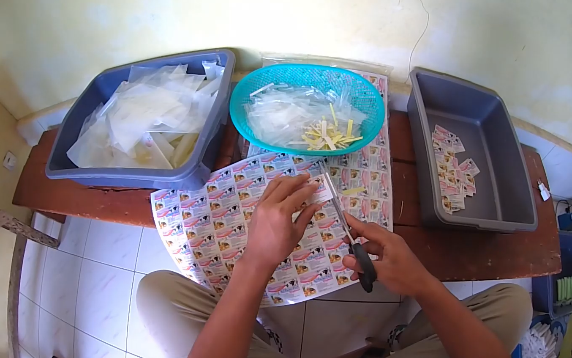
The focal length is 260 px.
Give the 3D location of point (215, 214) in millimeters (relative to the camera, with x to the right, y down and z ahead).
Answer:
(-146, 72, 523)

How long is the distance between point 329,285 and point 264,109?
0.381 m

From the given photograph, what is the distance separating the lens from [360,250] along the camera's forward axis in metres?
0.339

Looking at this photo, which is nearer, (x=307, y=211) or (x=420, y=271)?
(x=420, y=271)

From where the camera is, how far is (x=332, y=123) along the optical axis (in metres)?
0.563

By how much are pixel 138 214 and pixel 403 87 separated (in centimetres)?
75.0

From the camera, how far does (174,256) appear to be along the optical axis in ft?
1.734

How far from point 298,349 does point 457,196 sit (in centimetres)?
60.8

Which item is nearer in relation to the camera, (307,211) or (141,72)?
(307,211)

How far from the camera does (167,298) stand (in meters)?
0.332

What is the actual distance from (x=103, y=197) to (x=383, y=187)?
2.320ft

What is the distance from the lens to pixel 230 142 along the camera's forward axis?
61.7cm

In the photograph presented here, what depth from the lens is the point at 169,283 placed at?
1.161ft

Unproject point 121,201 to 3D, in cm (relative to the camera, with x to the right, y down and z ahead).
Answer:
(-41.6, 4.4, 56.0)

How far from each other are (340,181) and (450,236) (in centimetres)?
28.6

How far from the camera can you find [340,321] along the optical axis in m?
0.698

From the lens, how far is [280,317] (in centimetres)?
67.9

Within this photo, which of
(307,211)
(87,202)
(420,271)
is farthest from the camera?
(87,202)

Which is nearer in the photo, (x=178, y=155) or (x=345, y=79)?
(x=178, y=155)

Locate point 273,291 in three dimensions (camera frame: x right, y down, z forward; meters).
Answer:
(-0.025, 0.213, 0.460)

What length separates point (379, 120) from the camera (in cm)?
49.3

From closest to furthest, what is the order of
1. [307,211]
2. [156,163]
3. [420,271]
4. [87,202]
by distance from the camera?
[420,271] → [307,211] → [156,163] → [87,202]

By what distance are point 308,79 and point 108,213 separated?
60.7 centimetres
